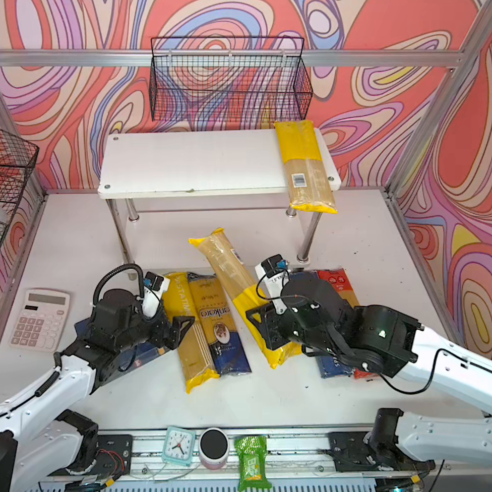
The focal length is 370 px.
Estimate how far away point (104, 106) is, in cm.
104.4
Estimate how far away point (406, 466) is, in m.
0.73
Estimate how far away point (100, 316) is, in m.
0.65
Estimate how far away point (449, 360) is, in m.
0.45
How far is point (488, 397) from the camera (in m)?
0.43
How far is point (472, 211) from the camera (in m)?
0.91
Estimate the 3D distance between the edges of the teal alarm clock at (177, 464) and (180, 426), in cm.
6.6
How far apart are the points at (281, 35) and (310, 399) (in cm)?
87.1
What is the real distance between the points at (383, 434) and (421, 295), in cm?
47.3
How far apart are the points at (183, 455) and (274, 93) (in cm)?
91.1
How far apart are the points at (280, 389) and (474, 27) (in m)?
0.97
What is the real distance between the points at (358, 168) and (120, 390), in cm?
99.8
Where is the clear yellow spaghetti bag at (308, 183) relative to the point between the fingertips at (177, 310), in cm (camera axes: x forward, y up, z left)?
-12.0, 27.7, -26.6
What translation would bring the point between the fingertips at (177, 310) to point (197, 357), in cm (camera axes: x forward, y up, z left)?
0.6, -11.0, -4.5
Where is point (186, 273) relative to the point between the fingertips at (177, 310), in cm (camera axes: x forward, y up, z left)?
15.8, 6.4, -1.3
